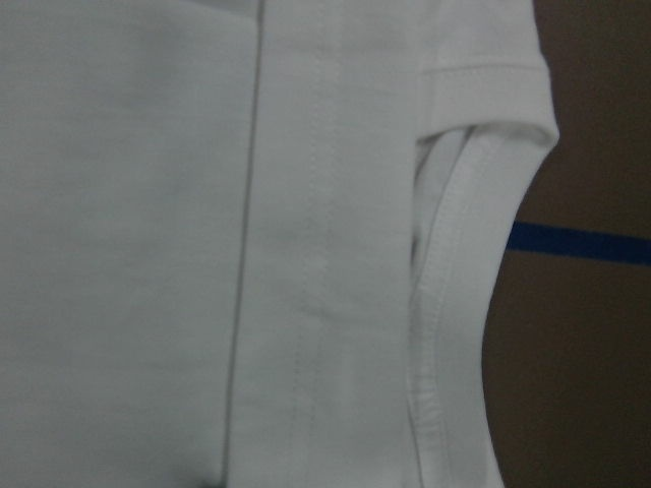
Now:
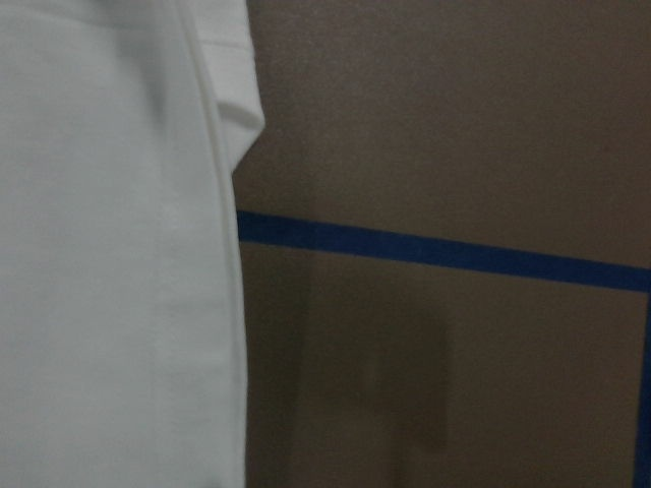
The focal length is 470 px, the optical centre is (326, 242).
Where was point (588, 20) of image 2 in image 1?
out of view
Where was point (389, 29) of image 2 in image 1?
out of view
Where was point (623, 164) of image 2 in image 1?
out of view
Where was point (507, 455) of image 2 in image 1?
out of view
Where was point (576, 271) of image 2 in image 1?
out of view
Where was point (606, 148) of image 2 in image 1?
out of view
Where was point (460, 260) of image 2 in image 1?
out of view
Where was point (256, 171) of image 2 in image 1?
[557, 171]
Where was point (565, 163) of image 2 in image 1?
out of view
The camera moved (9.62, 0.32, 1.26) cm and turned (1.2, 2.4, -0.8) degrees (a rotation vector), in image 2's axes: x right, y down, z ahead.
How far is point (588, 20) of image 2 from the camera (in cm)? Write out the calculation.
In image 1: out of view, so can't triangulate
Depth: about 19.3 cm
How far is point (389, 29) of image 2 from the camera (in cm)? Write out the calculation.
In image 1: out of view, so can't triangulate
Depth: about 16.8 cm
